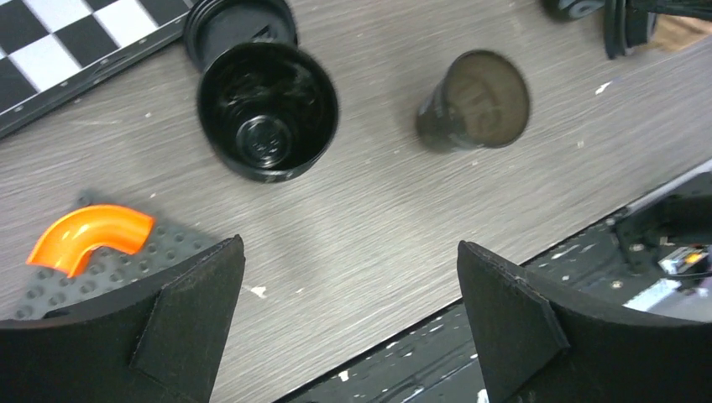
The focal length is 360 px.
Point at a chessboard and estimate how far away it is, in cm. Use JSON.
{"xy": [72, 41], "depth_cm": 29.5}
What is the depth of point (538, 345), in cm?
8.4
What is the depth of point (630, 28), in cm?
44.4
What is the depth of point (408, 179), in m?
0.389
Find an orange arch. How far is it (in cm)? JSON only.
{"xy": [100, 226], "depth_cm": 28.4}
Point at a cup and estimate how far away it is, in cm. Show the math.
Pixel: (473, 113)
Edge pixels: (467, 53), (476, 148)
Apparent size = √((476 - 467)² + (148 - 53)²) = 95 px
Physical size ≈ 8.3 cm
Depth = focal length × physical size / apparent size = 360 × 8.3 / 95 = 31.5 cm
